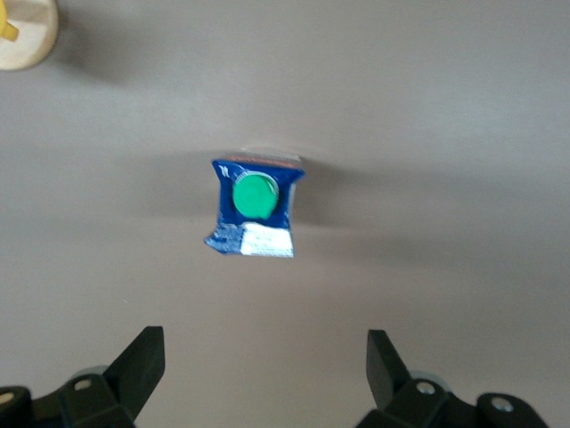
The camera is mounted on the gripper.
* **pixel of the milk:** x=254, y=208
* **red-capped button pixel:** red-capped button not found
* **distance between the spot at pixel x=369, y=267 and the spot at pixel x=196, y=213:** 24.9 cm
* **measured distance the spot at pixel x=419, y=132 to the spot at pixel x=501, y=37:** 14.4 cm
